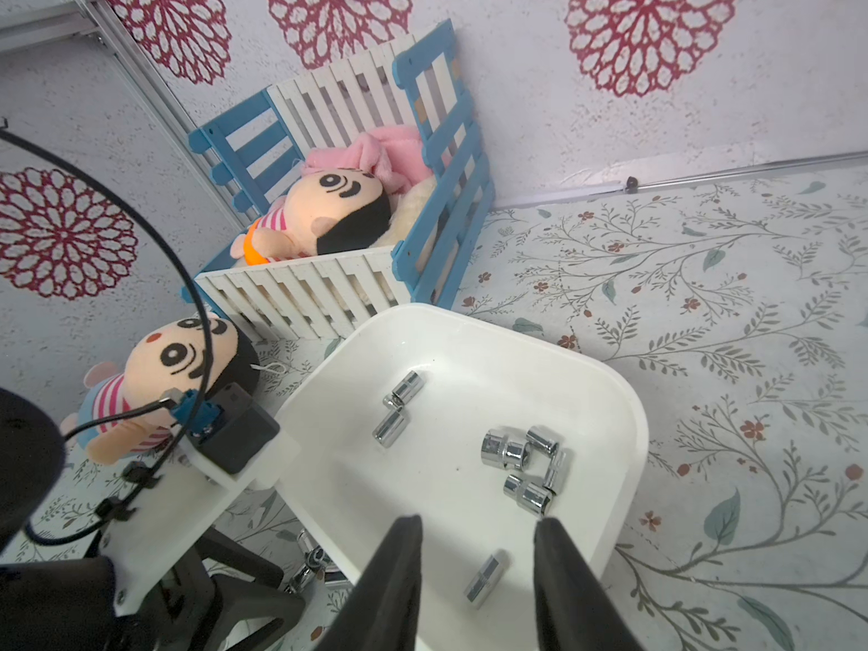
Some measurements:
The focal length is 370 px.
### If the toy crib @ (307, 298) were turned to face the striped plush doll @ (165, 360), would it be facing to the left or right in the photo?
left

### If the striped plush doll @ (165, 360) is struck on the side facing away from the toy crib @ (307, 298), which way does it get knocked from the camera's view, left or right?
right

